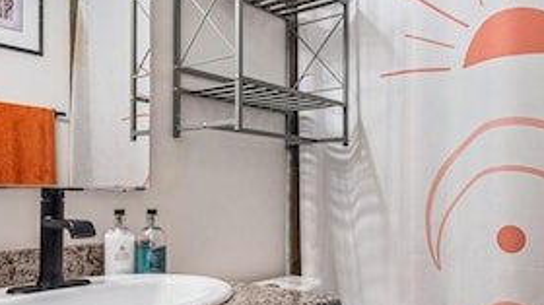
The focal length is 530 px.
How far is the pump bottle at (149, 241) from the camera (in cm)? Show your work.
Endpoints: (151, 208), (151, 273)
Physical size ≈ 14.6 cm
Size in the image = 273 − 208 = 65 px
Depth = focal length × physical size / size in the image = 530 × 14.6 / 65 = 119.0 cm
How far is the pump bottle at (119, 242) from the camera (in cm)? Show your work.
Endpoints: (119, 208), (119, 274)
Physical size ≈ 14.2 cm
Size in the image = 274 − 208 = 66 px
Depth = focal length × physical size / size in the image = 530 × 14.2 / 66 = 114.0 cm
